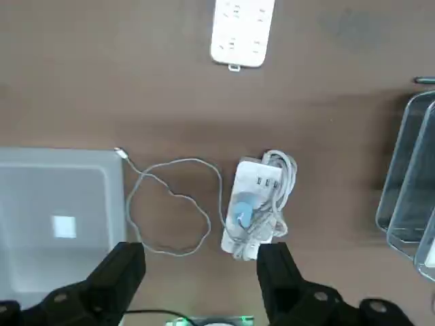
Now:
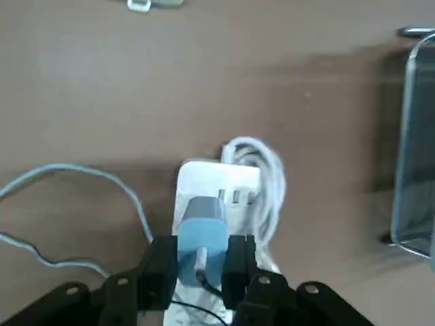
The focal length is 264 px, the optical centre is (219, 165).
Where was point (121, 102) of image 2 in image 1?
[217, 118]
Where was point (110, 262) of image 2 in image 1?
[199, 199]
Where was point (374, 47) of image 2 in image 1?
[388, 90]
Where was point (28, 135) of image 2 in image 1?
[172, 132]
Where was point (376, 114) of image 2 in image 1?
[383, 136]
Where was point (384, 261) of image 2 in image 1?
[373, 237]
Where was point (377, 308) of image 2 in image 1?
[362, 266]
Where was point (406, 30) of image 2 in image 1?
[418, 79]
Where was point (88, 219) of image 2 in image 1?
[192, 176]
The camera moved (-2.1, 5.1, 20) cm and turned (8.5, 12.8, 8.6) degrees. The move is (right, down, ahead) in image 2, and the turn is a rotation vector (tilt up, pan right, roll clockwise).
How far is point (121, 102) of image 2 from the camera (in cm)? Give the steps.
Same point in image 1: (217, 118)
Lens distortion: small
Corrected for the turn = (217, 118) rotated by (-8.5, -12.8, -8.6) degrees = (153, 162)
Shift in y = 162 - 102 = 60 px
Pixels from centre = 162 - 165 = -3 px
Depth = (focal length · move down - pixels from centre · move ahead) / shift = (264 · 5.1 - (-3) · 20) / 60 = (1346.4 - (-60)) / 60 = 1406.4 / 60 = 23.4 cm
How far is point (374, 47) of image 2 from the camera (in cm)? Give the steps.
Same point in image 1: (388, 90)
Lens distortion: small
Corrected for the turn = (388, 90) rotated by (-8.5, -12.8, -8.6) degrees = (302, 119)
Shift in x = 302 - 374 = -72 px
Pixels from centre = 302 - 219 = 83 px
Depth = (focal length · move right - pixels from centre · move ahead) / shift = (264 · (-2.1) - 83 · 20) / (-72) = (-554.4 - 1660) / (-72) = -2214.4 / (-72) = 30.8 cm
